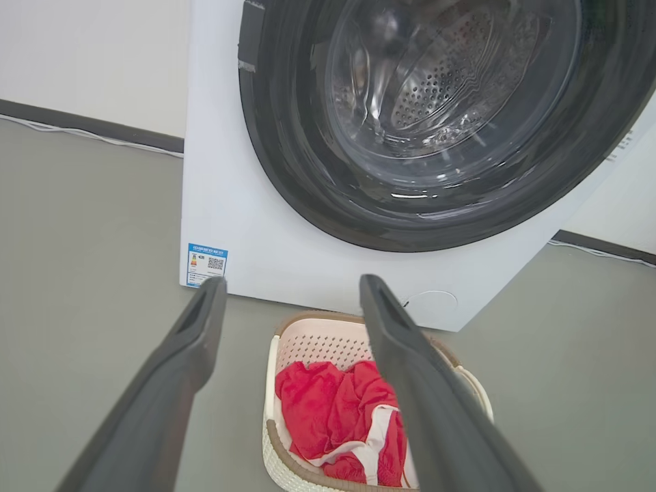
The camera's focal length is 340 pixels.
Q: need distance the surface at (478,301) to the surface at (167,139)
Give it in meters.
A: 0.941 m
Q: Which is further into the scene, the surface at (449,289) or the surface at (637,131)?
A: The surface at (449,289)
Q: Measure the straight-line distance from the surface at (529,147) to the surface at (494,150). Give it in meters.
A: 0.041 m
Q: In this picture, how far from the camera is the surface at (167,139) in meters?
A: 0.960 m
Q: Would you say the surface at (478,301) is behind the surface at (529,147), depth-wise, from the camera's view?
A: Yes
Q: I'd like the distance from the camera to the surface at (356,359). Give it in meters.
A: 0.578 m
